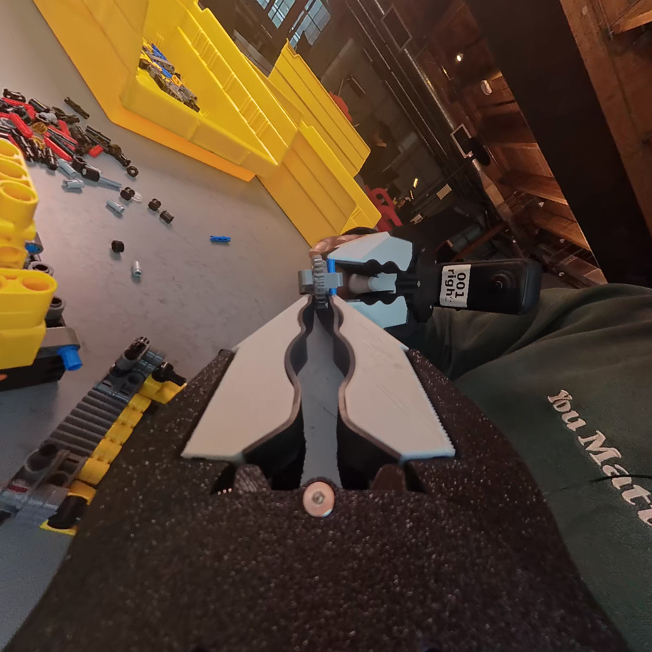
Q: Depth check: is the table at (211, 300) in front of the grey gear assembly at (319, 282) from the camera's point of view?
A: No
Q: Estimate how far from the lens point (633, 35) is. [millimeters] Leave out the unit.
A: 2535
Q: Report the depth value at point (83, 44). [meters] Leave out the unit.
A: 0.242
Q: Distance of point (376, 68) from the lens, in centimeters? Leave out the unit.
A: 434.1
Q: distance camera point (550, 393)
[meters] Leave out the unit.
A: 0.254
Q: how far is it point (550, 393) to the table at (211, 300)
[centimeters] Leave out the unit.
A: 31.2
